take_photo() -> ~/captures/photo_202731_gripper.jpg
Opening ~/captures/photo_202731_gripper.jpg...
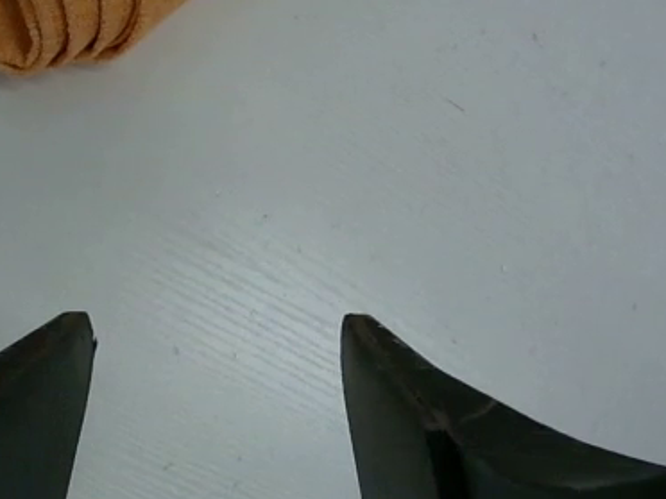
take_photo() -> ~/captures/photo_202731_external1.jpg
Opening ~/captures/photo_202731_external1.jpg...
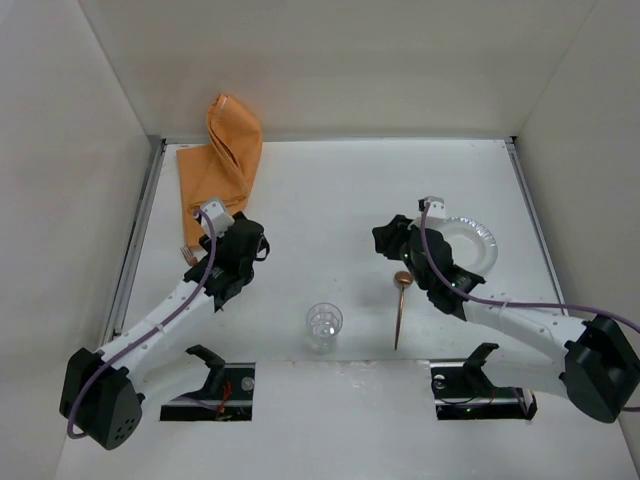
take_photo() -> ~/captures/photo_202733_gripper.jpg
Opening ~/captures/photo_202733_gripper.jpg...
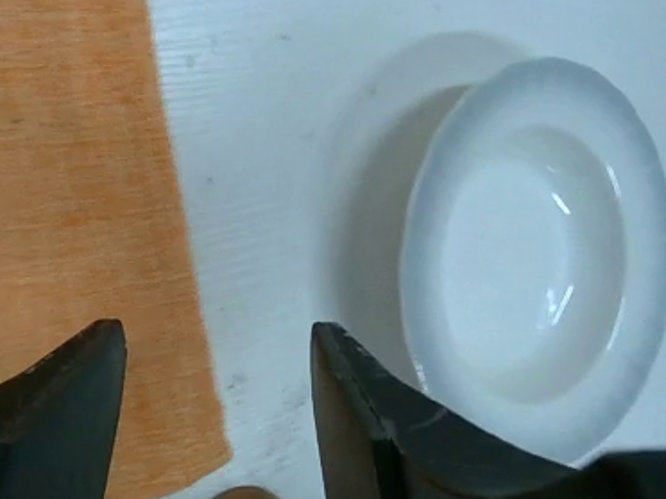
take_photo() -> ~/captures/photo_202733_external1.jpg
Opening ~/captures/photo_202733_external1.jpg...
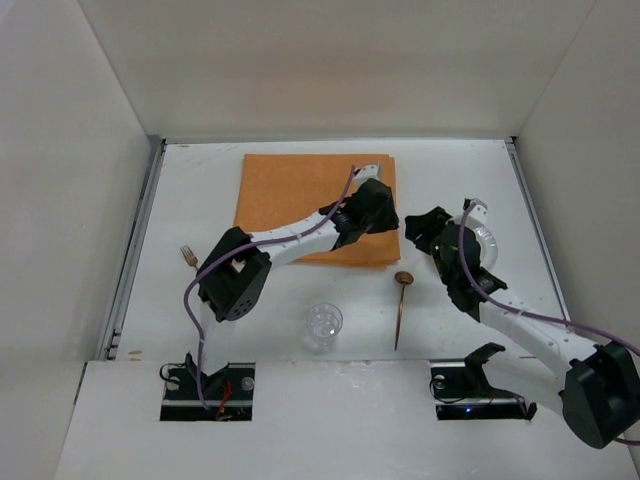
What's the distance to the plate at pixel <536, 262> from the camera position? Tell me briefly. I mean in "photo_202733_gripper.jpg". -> Around 0.356 m.
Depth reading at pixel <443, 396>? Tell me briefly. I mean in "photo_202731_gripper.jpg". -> 0.100 m, roughly.
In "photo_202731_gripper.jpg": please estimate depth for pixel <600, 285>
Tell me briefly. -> 0.355 m.
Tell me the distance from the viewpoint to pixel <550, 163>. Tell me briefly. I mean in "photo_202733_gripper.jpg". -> 0.354 m, roughly.
